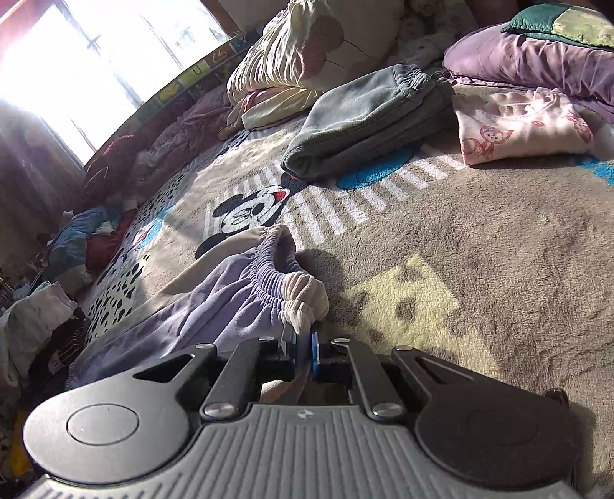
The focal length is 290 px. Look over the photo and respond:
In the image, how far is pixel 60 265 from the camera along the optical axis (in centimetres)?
79.0

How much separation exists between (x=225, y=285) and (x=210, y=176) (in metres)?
0.551

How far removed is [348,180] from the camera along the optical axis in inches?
13.08

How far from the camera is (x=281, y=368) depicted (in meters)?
0.093

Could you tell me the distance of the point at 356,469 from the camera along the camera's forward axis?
40 millimetres

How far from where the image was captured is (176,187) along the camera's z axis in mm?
896

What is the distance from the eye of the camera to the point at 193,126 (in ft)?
3.738

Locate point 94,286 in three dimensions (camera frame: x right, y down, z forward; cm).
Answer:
(-68.2, 8.9, 75.0)

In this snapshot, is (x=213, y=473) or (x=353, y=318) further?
(x=353, y=318)

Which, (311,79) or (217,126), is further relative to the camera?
(217,126)

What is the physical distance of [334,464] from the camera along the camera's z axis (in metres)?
0.041

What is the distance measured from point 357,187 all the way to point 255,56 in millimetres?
697

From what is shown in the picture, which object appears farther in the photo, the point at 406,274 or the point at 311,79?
the point at 311,79

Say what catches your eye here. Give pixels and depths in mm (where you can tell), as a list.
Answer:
- blanket [480,238]: 185 mm
- gathered elastic waistband [276,265]
- trousers [215,303]: 238 mm

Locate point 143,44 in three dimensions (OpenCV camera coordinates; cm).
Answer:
(-92.2, -124.0, 110.1)

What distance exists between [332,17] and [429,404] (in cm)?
74.2

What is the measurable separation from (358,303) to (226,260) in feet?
0.539

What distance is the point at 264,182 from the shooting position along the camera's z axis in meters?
0.465
